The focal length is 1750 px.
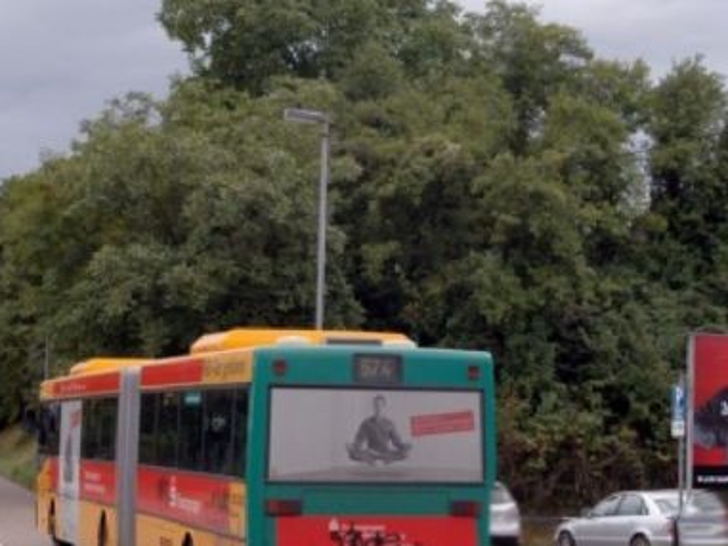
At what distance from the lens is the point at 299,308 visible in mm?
44105

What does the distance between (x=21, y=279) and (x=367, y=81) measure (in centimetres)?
1673

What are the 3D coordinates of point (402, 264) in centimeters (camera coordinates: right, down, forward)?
(103, -23, 4740)

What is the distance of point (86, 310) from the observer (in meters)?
45.4

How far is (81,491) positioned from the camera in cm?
2760

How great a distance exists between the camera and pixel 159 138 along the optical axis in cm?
4587

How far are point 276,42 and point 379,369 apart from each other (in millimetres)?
43532

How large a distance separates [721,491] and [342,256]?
55.8ft

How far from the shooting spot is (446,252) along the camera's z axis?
47.2 meters

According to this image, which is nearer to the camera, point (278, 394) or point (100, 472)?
point (278, 394)

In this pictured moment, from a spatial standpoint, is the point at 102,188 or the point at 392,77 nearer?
the point at 102,188

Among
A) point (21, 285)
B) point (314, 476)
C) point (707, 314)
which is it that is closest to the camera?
point (314, 476)

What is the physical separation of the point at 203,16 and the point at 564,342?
2012 cm

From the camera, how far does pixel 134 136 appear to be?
46243 mm

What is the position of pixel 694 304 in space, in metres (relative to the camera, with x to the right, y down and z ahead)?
(9.99, 0.94, 52.55)

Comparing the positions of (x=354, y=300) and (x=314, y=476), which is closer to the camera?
(x=314, y=476)

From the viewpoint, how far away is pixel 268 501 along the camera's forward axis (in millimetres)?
17158

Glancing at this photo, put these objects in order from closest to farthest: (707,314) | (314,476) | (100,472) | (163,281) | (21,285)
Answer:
(314,476) → (100,472) → (163,281) → (707,314) → (21,285)

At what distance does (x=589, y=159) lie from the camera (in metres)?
50.6

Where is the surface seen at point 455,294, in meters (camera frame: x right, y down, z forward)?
(2.44, 0.58, 46.65)

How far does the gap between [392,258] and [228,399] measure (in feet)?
95.4

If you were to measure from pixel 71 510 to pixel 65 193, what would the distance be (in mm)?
22932

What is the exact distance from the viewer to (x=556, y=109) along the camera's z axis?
50321mm
